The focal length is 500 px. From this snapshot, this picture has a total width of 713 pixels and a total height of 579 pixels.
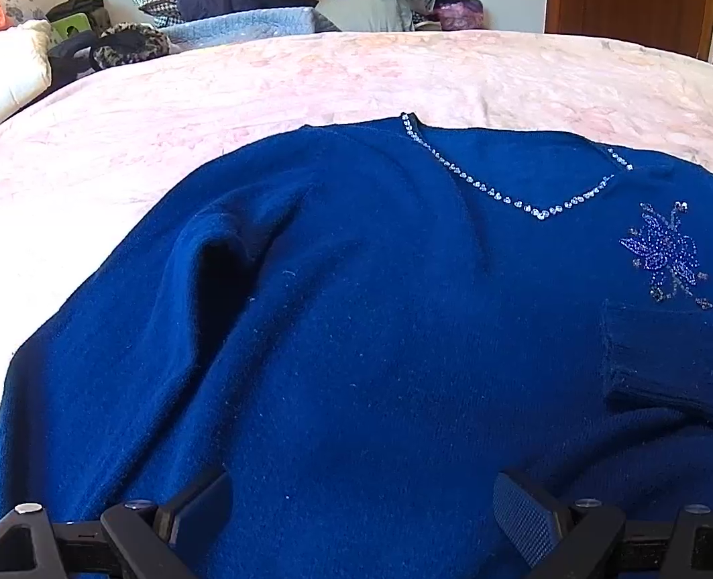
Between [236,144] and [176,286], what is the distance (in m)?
0.218

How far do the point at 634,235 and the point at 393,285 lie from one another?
17.1cm

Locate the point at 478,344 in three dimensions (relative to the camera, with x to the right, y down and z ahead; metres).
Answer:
(0.058, 0.026, 0.236)

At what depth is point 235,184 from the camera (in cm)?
35.9

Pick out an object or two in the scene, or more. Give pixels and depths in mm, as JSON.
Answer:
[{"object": "pink bedspread", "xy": [303, 84], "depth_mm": 536}, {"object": "royal blue V-neck sweater", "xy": [370, 326], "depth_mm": 247}]

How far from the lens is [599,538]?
0.075 m

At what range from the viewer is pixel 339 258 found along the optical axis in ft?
0.943

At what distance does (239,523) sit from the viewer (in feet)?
0.570

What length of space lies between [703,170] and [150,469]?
0.460 meters

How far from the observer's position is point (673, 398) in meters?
0.195

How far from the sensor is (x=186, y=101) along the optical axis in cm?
53.7

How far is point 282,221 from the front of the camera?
32.1cm

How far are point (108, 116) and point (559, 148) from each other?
0.500 m

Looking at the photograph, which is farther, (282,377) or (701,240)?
(701,240)

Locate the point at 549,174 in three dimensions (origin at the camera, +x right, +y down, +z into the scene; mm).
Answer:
(144, -90, 354)

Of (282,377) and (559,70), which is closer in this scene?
(282,377)

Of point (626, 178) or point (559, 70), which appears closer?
point (626, 178)

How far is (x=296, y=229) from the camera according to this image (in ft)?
1.026
